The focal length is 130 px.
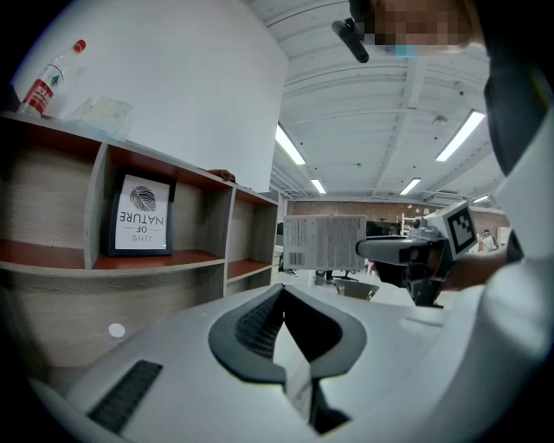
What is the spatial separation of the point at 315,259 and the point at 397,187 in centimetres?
516.0

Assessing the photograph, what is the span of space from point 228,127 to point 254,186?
0.292 m

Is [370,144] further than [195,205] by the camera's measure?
Yes

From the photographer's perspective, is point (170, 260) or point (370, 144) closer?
point (170, 260)

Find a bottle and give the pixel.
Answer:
(43, 83)

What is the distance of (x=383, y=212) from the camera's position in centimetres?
404.5

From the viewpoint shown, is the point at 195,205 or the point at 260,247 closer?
the point at 195,205

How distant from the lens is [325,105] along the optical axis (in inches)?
58.13

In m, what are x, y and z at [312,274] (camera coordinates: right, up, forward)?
(0.768, -1.252, 2.862)

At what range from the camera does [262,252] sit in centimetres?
59.6

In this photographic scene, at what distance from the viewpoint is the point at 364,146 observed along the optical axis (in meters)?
2.194

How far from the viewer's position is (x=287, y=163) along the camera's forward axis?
3333 millimetres

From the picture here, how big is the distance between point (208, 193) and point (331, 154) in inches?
121.47

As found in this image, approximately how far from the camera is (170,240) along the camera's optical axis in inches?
11.23

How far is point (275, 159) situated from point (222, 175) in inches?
128.18

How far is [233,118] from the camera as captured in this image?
46.2 cm

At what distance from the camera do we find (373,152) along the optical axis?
7.542ft

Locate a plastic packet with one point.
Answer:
(102, 112)

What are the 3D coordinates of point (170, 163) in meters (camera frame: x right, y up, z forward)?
(-0.222, 0.116, 0.207)
